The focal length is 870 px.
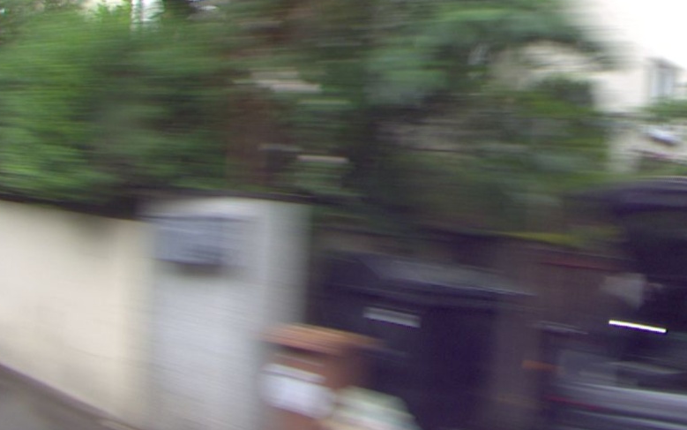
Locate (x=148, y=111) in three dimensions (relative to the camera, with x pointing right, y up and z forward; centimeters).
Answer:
(-124, 64, 630)

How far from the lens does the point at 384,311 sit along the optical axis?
5.95 metres

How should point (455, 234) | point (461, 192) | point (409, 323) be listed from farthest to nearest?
point (461, 192) → point (455, 234) → point (409, 323)

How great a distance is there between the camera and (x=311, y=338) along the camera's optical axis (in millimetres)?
5596

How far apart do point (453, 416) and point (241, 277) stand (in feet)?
5.82

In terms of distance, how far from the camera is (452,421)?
20.4 feet

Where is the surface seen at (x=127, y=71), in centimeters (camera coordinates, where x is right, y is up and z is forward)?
(-143, 93, 660)

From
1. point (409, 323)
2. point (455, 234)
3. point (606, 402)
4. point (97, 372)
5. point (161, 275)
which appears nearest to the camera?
point (606, 402)

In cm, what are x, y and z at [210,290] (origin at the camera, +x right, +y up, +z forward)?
(-84, -49, 602)

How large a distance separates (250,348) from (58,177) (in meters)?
1.93

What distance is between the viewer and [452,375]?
20.2 feet

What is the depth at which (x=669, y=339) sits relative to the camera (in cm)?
617

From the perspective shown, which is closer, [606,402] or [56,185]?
[606,402]

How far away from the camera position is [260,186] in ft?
22.6

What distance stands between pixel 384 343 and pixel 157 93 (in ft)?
7.10

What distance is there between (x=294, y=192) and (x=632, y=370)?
2.64 m

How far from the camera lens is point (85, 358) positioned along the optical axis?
6.96 metres

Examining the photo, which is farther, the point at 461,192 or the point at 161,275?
the point at 461,192

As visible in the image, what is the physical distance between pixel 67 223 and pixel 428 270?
2.84 m

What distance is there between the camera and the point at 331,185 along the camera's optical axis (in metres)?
6.40

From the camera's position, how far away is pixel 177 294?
20.5 feet

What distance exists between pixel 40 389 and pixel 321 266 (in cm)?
251

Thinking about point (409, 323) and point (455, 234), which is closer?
point (409, 323)
